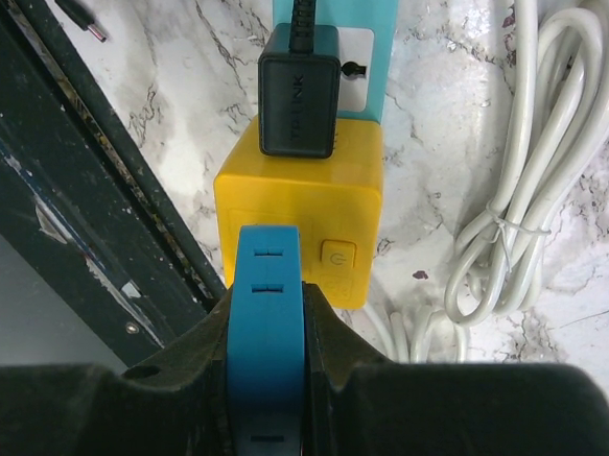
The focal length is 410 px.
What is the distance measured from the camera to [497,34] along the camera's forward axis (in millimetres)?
182

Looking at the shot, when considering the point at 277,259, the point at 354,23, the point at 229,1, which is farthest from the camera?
the point at 229,1

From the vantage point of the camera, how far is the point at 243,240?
107mm

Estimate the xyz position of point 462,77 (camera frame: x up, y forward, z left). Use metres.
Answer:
(0.071, 0.195, -0.074)

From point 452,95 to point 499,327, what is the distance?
0.170 metres

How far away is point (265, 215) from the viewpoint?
0.483 ft

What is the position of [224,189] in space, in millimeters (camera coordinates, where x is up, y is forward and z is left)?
(13, 143, 28)

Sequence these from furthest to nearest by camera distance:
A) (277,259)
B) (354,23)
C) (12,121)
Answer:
1. (12,121)
2. (354,23)
3. (277,259)

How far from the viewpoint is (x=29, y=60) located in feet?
0.751

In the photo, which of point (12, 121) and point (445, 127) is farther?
point (12, 121)

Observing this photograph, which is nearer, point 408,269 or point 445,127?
point 445,127

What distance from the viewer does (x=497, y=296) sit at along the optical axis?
0.218 m

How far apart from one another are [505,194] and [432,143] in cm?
4.5

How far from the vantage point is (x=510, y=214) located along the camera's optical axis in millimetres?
199

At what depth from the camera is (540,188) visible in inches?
7.27

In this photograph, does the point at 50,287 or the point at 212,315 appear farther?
the point at 50,287

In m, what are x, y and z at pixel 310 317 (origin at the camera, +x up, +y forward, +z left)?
(-0.023, 0.104, -0.002)

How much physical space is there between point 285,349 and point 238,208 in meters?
0.073

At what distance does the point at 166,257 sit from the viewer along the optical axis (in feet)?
0.993

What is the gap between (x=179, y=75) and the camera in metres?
0.217

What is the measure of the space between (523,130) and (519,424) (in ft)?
0.562

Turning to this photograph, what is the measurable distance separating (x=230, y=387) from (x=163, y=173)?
20.7 centimetres

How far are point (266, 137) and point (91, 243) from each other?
0.734ft
